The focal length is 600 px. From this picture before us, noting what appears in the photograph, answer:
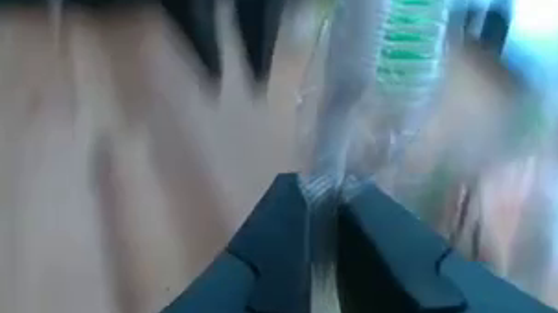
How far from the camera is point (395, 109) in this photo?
4.18 inches

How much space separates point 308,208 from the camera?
0.090m

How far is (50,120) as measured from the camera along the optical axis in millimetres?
470

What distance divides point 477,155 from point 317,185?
0.418 m

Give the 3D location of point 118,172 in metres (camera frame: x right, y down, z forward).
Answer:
(-0.117, 0.011, 0.439)

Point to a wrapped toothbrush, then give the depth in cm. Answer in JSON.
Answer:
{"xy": [393, 0], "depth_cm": 9.9}

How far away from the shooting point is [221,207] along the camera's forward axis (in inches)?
16.73

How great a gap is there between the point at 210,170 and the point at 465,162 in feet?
0.662

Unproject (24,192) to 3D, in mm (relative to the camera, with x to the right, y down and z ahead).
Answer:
(-176, 24, 415)

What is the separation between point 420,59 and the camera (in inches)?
4.07

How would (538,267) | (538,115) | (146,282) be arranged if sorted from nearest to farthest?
(146,282) → (538,267) → (538,115)

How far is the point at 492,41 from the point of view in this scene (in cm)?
62.2

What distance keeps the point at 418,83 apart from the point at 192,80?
1.439 ft

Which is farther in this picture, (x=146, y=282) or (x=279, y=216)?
(x=146, y=282)

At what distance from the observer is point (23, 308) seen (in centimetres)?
35.3

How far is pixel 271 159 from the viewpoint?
46.6cm

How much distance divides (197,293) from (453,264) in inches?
1.18

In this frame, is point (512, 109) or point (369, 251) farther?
point (512, 109)
